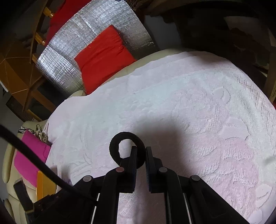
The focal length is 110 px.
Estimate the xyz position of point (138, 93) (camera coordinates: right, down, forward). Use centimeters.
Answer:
(-0.4, -7.4, 27.6)

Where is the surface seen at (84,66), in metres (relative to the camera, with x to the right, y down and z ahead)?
(-0.414, -0.410, 0.641)

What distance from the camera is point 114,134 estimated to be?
9.34 inches

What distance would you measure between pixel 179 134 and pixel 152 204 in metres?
0.119

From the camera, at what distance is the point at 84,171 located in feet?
0.723

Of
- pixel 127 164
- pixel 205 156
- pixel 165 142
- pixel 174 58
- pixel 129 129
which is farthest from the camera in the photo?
pixel 174 58

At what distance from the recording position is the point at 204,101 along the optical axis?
0.167 meters

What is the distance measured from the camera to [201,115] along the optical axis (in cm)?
15.8

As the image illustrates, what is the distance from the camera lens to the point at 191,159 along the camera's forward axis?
0.132m

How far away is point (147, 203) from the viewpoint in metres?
0.126

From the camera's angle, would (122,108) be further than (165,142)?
Yes

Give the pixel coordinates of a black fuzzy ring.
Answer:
(114, 142)

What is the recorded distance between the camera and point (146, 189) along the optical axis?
14.2cm

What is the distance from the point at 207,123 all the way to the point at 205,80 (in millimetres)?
108

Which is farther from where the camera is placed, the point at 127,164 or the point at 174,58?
the point at 174,58

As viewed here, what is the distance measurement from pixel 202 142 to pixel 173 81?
0.538ft

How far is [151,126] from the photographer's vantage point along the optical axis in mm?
200
